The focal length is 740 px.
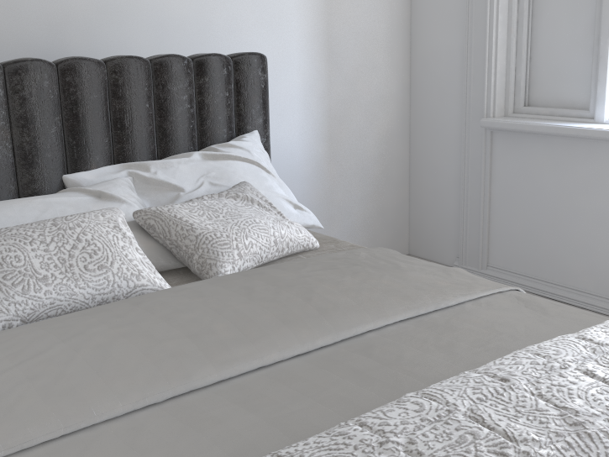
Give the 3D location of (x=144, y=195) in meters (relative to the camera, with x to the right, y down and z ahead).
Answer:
(-0.55, -0.11, 2.56)

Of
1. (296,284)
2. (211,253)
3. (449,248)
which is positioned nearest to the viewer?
(296,284)

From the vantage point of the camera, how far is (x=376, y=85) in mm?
3932

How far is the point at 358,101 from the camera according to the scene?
3.88 metres

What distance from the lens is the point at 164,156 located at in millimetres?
2735

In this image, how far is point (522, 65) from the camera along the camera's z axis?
3.58 m

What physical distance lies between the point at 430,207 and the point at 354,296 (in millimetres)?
2408

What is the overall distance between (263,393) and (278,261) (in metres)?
0.96

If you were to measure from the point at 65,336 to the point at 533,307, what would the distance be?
111 cm

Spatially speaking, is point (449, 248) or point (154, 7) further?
point (449, 248)

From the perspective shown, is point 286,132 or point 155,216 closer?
point 155,216

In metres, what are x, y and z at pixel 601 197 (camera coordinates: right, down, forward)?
(1.30, -0.13, 3.25)

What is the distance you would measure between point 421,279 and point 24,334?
3.20 feet

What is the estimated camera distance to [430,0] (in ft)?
12.7

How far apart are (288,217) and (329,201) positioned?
3.99 feet

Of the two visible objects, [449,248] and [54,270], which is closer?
[54,270]

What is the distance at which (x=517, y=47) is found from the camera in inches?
141

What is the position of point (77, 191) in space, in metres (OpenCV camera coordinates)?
(-0.73, -0.12, 2.39)

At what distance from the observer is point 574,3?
3364 millimetres

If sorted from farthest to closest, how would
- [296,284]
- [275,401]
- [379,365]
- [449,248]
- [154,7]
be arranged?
1. [449,248]
2. [154,7]
3. [296,284]
4. [379,365]
5. [275,401]

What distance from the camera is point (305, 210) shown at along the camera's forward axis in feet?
9.07

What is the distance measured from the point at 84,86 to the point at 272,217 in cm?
78

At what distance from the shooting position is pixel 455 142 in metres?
3.87
